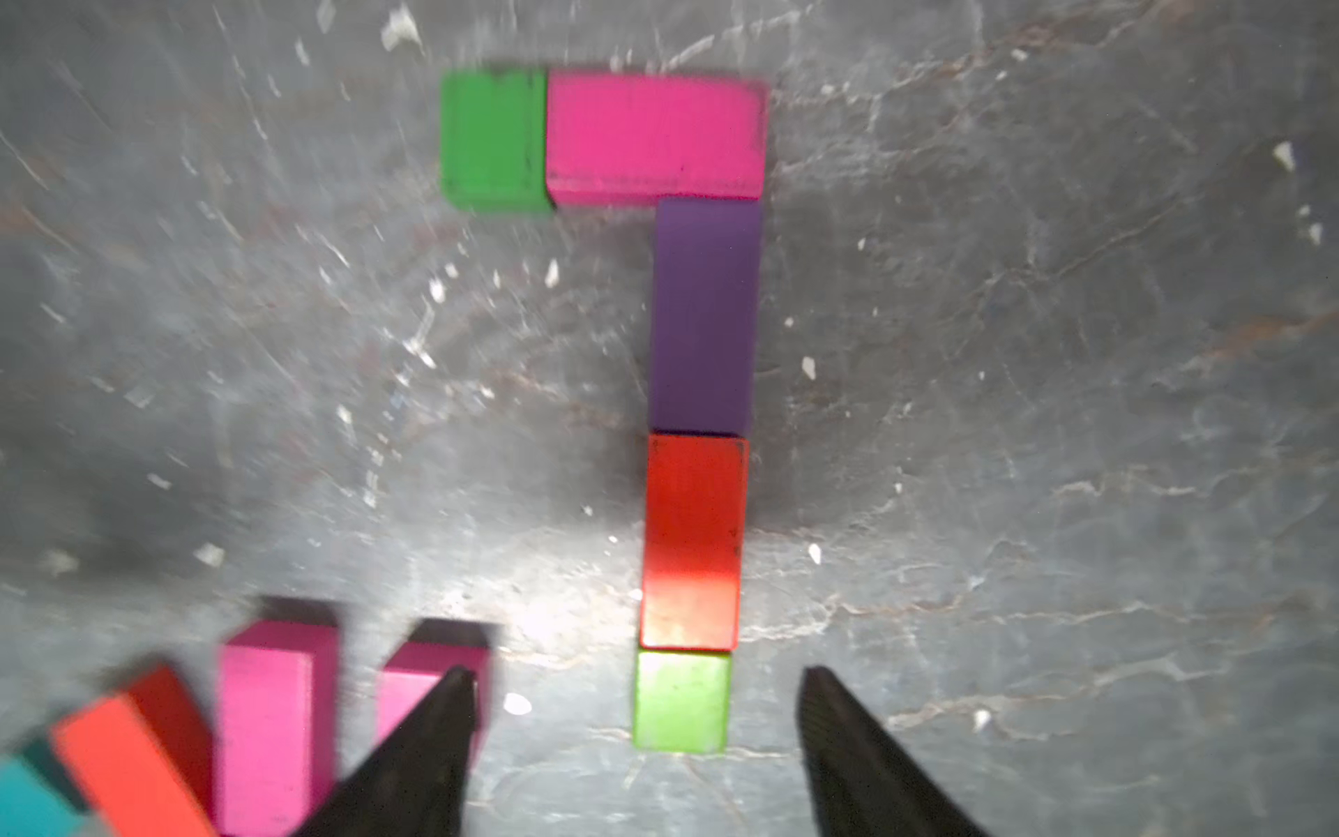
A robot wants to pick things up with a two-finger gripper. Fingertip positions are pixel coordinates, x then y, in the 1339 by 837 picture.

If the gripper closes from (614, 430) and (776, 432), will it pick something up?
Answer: Yes

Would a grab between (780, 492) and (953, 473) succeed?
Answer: No

